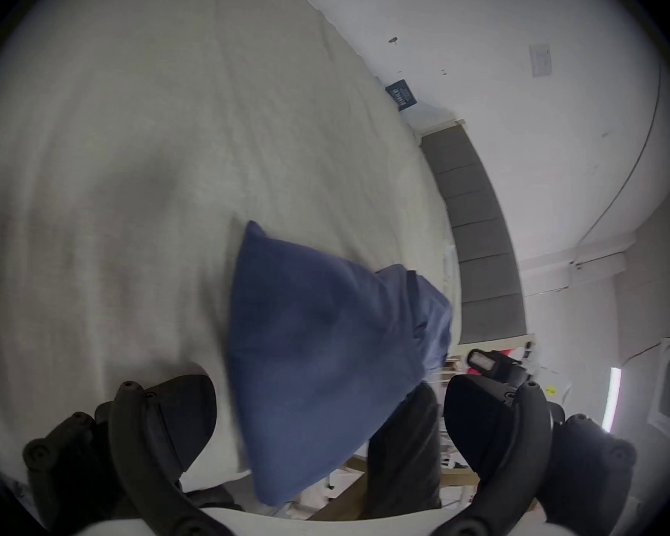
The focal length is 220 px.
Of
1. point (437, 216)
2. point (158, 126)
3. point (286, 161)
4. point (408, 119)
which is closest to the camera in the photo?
point (158, 126)

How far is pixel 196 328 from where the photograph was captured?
0.264 feet

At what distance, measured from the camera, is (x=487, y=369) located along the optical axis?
10.90 inches

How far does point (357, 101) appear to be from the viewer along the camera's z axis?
12.22 inches

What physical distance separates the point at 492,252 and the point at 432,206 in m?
0.352

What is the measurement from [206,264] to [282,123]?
0.416 ft

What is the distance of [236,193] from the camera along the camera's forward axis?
0.347 ft

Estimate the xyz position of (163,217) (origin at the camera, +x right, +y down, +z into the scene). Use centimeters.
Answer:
(-7.2, -2.2, 7.2)

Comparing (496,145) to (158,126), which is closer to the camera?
(158,126)

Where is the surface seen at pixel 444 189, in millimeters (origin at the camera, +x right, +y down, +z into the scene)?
(523, -376, 922)

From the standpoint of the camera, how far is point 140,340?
0.058 meters

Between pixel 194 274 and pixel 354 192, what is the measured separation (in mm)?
185

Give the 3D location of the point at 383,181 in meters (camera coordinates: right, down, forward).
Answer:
(0.075, -0.135, 0.318)

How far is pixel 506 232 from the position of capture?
2.411ft

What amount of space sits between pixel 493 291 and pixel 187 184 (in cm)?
97.4

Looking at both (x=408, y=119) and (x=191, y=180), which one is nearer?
(x=191, y=180)

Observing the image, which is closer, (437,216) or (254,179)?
(254,179)

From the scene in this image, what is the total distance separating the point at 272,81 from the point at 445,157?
1111 millimetres

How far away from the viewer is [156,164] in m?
0.069

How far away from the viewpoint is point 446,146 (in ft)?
3.167

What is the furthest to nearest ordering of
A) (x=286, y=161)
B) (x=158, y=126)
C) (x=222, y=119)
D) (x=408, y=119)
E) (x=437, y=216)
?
1. (x=408, y=119)
2. (x=437, y=216)
3. (x=286, y=161)
4. (x=222, y=119)
5. (x=158, y=126)

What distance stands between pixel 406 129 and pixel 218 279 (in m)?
0.969

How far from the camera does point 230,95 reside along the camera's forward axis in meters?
0.103
